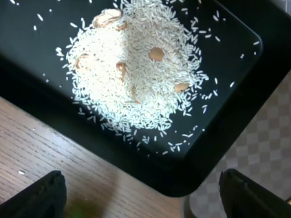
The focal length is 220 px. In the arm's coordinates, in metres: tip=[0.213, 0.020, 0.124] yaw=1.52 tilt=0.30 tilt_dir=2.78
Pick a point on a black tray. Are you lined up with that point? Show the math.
Black tray: at (250, 47)
Spot straight below the gripper: (128, 114)
Error right in the image ≈ 0.121 m
Error up in the image ≈ 0.067 m
Image right, in the arm's axes = (cos(yaw), sin(yaw)) = (cos(1.52), sin(1.52)) = (0.051, 0.999)
Image up, in the arm's axes = (-sin(yaw), cos(yaw)) = (-0.999, 0.051)
Move = error right · image right + error up · image up = 0.121 · (0.051, 0.999) + 0.067 · (-0.999, 0.051) = (-0.061, 0.124) m
Goal = tip + move = (0.213, 0.020) + (-0.061, 0.124) = (0.152, 0.144) m
Length of the move = √((-0.061)² + 0.124²) = 0.138 m
Lined up (within 0.02 m)? 0.138 ≥ 0.02, so no
